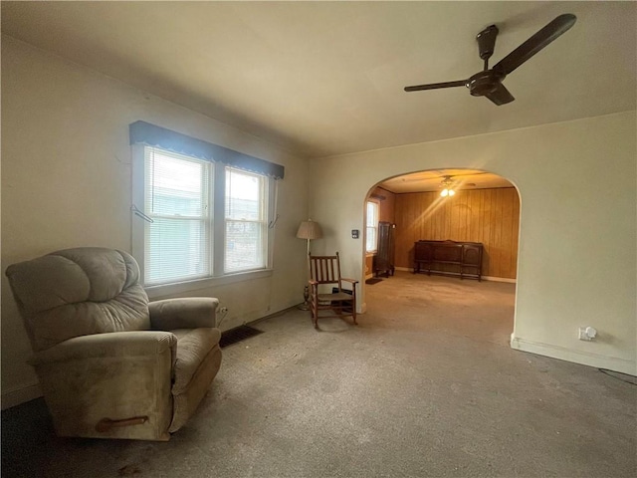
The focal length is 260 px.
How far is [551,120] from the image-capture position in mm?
2750

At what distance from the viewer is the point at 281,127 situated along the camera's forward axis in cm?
314

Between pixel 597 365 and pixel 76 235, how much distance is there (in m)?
4.89

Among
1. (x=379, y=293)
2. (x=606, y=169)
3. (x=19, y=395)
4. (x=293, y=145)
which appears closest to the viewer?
(x=19, y=395)

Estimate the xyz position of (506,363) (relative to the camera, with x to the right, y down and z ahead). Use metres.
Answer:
(1.87, 1.25, 2.60)

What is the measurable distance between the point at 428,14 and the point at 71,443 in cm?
320

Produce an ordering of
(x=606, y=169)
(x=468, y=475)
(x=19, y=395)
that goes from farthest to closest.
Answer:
(x=606, y=169) → (x=19, y=395) → (x=468, y=475)

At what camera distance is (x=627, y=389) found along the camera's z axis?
7.30 feet

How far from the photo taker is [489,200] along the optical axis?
22.6 feet

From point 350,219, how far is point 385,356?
2.09 metres

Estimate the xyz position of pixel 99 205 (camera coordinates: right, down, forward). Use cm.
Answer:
(-181, -28, 215)

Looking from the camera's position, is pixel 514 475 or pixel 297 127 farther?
pixel 297 127

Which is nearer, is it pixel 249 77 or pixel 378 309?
pixel 249 77

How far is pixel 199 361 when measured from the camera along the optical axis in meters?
1.70

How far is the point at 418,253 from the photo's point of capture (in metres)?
7.57

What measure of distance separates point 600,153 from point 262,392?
3.90 metres

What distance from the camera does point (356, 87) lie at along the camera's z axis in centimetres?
218

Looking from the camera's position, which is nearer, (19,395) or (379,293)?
(19,395)

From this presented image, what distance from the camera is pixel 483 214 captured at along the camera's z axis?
22.9 ft

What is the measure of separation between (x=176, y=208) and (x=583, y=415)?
150 inches

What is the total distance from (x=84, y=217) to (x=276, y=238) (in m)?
2.19

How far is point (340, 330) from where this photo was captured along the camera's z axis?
11.1ft

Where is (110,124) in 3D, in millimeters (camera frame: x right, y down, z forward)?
(-1747, -959, 2191)
